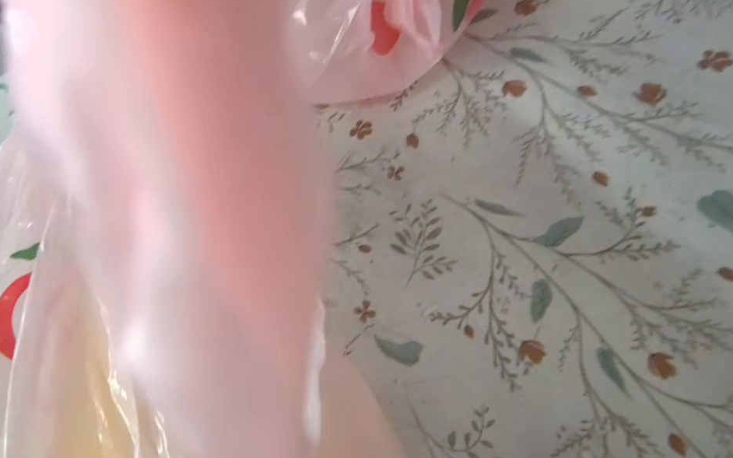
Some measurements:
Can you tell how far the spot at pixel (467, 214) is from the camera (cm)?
35.0
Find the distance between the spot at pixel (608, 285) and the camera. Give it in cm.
31.6
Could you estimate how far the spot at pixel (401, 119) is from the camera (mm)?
393
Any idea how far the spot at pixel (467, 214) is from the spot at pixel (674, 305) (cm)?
10.6
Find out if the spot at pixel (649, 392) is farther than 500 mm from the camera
No
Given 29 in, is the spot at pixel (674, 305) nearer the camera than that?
Yes
